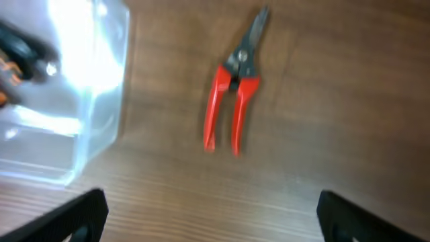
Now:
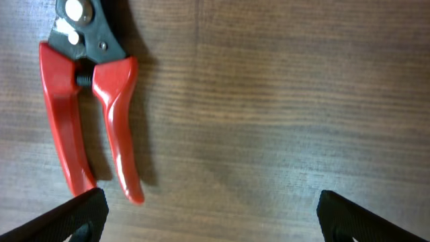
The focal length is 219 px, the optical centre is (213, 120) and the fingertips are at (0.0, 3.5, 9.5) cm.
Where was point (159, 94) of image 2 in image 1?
[261, 99]
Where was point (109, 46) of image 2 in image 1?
[250, 72]
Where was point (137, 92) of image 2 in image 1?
[253, 97]
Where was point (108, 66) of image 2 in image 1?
[247, 81]
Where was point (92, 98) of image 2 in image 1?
[233, 96]
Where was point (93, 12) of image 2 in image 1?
[248, 56]
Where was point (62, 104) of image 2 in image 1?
[220, 96]
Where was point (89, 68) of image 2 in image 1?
[237, 81]
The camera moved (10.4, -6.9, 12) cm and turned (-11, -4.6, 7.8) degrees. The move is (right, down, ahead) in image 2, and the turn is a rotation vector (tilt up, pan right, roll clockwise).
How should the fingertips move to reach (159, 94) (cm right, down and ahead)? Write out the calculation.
Match in image 1: (261, 99)
Lens distortion: small
Without the rotation = (261, 99) rotated by (11, 4.6, -7.8) degrees = (276, 46)
Parallax in x = 276 − 159 = 117 px
Pixels from centre = 276 − 213 = 63 px
Depth = (focal length × move right − pixels from centre × move ahead) / parallax = (219 × 10.4 − 63 × 12) / 117 = (2277.6 − 756) / 117 = 1521.6 / 117 = 13.0 cm
Right of the camera = (x − centre x) × depth / focal length = (159 − 213) × 13.0 / 219 = -3.2 cm
Down from the camera = (y − centre y) × depth / focal length = (94 − 120) × 13.0 / 219 = -1.5 cm
From the fingertips = (right, down, depth) − fingertips = (-3.2, -1.5, 13.0) − (0.0, 3.5, 9.5) = (-3.2, -5.0, 3.5) cm
Would closing now pinch that exact spot? no
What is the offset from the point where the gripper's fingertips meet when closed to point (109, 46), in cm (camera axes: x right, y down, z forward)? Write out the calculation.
Match in image 1: (250, 72)
Lens distortion: small
Without the rotation = (250, 72) rotated by (11, 4.6, -7.8) degrees = (261, 18)
Parallax in x = 261 − 109 = 152 px
Pixels from centre = 261 − 213 = 48 px
Depth = (focal length × move right − pixels from centre × move ahead) / parallax = (219 × 10.4 − 48 × 12) / 152 = (2277.6 − 576) / 152 = 1701.6 / 152 = 11.2 cm
Right of the camera = (x − centre x) × depth / focal length = (109 − 213) × 11.2 / 219 = -5.3 cm
Down from the camera = (y − centre y) × depth / focal length = (46 − 120) × 11.2 / 219 = -3.8 cm
From the fingertips = (right, down, depth) − fingertips = (-5.3, -3.8, 11.2) − (0.0, 3.5, 9.5) = (-5.3, -7.3, 1.7) cm
Would closing now pinch that exact spot? no
